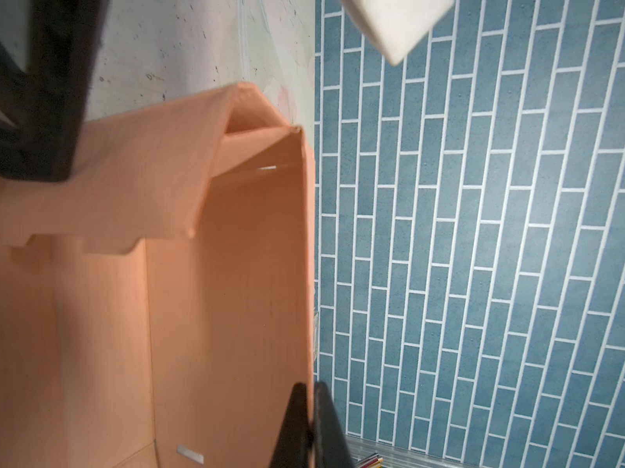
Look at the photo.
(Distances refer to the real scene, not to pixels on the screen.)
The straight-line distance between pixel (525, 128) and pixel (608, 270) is 29.8 centimetres.
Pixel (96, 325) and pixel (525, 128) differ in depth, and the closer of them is pixel (96, 325).
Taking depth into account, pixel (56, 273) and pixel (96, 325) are 3.0 centimetres apart.
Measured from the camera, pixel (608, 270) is 50.9 centimetres away.
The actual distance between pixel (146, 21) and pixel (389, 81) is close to 48.9 centimetres.
